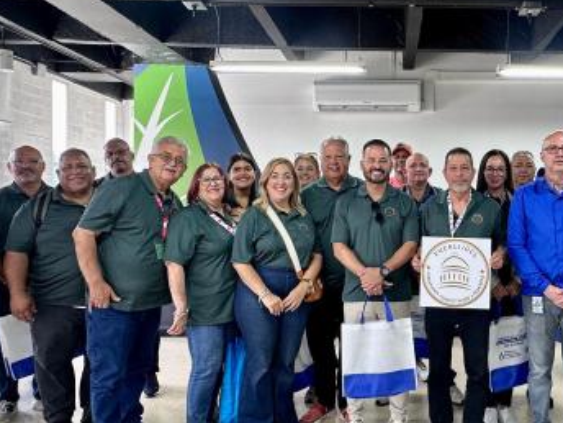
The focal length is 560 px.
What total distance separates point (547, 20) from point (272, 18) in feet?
8.77

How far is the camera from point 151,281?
3.47m

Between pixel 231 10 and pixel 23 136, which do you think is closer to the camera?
pixel 231 10

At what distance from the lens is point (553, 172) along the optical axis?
2.87 metres

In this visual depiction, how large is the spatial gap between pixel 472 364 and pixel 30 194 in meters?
3.13

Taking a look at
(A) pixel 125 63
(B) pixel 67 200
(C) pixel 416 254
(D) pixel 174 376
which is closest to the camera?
(C) pixel 416 254

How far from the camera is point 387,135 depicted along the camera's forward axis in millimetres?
7302

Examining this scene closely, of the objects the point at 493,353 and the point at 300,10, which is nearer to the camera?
the point at 493,353

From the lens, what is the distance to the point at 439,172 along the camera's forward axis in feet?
23.6

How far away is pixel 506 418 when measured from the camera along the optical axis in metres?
3.40

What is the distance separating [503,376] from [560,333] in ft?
1.51

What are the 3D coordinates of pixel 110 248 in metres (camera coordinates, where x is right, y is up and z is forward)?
(-0.91, -0.21, 3.48)

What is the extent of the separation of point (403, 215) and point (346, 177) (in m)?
0.76

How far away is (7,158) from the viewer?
7.61 metres

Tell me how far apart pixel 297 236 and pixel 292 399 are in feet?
3.44

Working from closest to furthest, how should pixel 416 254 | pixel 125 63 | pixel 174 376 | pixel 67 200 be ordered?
pixel 416 254
pixel 67 200
pixel 174 376
pixel 125 63

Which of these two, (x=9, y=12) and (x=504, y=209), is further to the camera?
(x=9, y=12)

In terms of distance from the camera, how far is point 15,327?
4115 mm

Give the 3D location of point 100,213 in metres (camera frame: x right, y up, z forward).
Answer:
(-0.95, -0.02, 3.45)

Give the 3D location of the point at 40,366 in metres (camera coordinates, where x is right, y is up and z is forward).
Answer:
(-1.43, -0.96, 3.93)

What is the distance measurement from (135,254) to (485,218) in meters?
2.01

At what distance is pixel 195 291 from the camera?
345cm

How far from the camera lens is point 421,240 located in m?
3.18
